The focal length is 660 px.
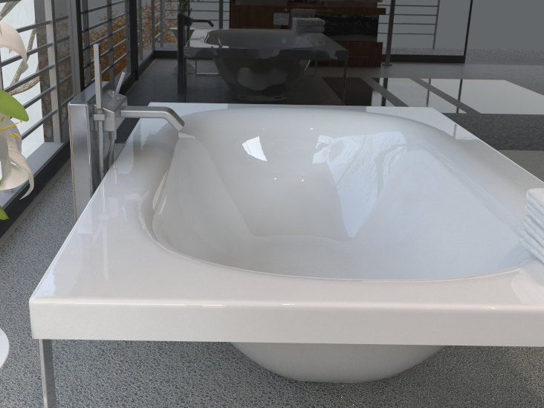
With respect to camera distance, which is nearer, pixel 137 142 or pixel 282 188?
pixel 137 142

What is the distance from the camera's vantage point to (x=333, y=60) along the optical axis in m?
4.19

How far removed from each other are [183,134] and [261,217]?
0.52 m

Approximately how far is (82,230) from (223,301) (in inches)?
18.7

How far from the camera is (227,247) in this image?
2.50m

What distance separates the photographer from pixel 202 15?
159 inches

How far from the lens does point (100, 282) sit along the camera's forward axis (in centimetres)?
128

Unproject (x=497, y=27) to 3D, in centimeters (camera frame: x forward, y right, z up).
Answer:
(419, 140, 110)

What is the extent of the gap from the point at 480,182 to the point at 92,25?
111 inches

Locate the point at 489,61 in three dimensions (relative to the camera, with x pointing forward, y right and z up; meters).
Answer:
(4.25, 1.37, 0.91)

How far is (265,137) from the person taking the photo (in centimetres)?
292

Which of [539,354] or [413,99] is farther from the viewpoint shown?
[413,99]

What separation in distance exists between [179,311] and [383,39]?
330 cm

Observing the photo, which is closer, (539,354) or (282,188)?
(539,354)

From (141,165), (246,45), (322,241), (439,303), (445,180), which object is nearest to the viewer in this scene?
(439,303)

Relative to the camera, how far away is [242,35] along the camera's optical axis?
4.10 m

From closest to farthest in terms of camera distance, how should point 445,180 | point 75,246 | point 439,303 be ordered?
point 439,303, point 75,246, point 445,180

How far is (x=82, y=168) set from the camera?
197 cm

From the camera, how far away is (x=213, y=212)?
262cm

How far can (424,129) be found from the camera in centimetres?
271

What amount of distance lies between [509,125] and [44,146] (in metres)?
3.85

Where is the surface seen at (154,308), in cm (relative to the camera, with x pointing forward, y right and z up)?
(122, -22, -20)

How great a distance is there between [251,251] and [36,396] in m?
1.10
